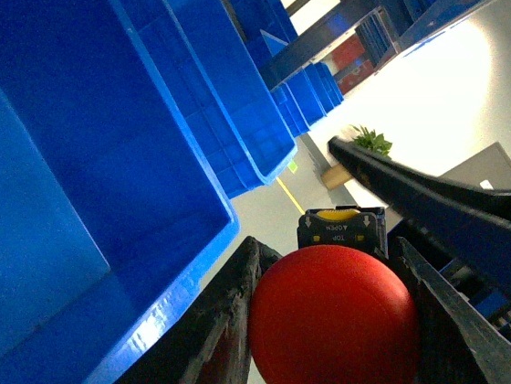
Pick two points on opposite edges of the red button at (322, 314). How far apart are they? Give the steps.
Actual size: about 3.5 cm
Endpoints: (250, 314), (415, 314)
Size in the image = 415 - 250 = 165 px
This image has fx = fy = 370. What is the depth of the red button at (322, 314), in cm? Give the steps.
Depth = focal length * actual size / size in the image = 370 * 3.5 / 165 = 7.8 cm
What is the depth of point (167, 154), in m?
0.35
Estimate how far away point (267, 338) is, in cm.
7.5
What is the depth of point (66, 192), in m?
0.38
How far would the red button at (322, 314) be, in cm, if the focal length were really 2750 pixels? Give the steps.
Depth = focal length * actual size / size in the image = 2750 * 3.5 / 165 = 58.3 cm
